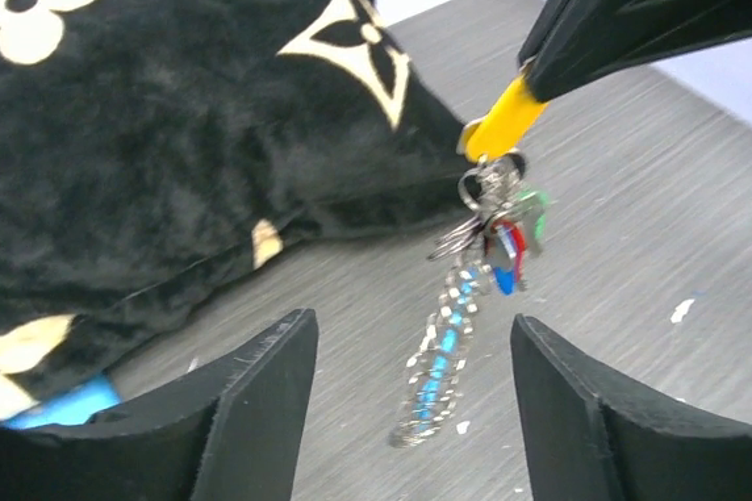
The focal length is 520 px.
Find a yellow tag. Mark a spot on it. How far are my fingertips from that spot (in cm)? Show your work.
Where the fingertips would meet: at (412, 322), depth ~ 14.9 cm
Yellow tag: at (493, 136), depth ~ 19.8 cm
Forward = object depth - fingertip depth = 19.8 - 14.9 = 4.9 cm
Right of the fingertips ~ 3.1 cm
Down from the fingertips ~ -6.6 cm
Distance = sqrt(forward**2 + right**2 + down**2) = sqrt(4.9**2 + 3.1**2 + (-6.6)**2) = 8.8 cm
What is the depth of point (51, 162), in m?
0.346
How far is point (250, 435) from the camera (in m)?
0.091
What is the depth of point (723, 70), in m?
0.650
